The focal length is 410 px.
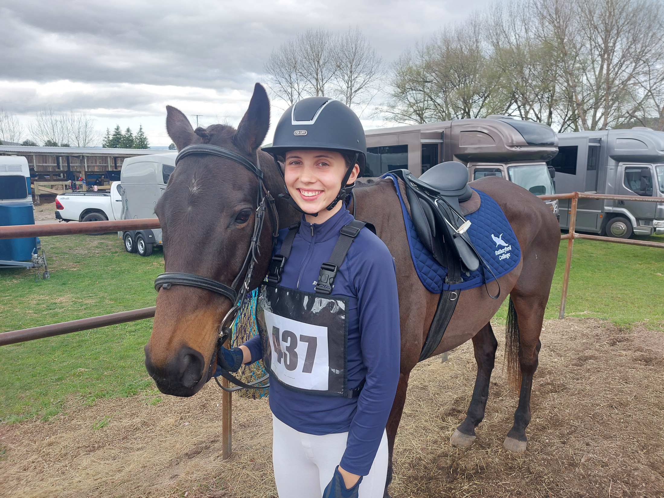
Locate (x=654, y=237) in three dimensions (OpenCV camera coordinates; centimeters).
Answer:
(1064, -38, 1337)

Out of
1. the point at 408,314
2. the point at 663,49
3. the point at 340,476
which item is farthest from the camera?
the point at 663,49

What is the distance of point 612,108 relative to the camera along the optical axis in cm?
2012

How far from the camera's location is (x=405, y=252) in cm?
197

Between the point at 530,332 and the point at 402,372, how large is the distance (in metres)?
1.71

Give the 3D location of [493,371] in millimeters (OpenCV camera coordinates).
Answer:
(1701, 1291, 4266)

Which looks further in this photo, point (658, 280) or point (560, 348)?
point (658, 280)

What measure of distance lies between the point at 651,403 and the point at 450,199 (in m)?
2.85

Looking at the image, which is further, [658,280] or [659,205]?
[659,205]

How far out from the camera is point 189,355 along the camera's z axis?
1.23 meters

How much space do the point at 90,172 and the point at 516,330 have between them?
3035 centimetres

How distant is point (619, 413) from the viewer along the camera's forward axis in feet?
11.0

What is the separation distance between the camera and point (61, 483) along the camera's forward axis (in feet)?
8.08

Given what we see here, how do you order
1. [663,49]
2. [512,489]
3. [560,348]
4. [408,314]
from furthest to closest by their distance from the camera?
[663,49] > [560,348] > [512,489] > [408,314]

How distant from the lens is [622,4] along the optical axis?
62.0 feet

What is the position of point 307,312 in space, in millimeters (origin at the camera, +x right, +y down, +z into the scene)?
(-77, 200, 1279)

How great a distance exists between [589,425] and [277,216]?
124 inches

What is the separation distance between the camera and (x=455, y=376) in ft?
13.6

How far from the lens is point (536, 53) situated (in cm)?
2041

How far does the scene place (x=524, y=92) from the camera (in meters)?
21.3

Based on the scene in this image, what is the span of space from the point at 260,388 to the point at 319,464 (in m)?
0.52

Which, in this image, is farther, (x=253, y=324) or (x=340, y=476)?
(x=253, y=324)

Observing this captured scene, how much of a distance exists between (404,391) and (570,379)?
114 inches
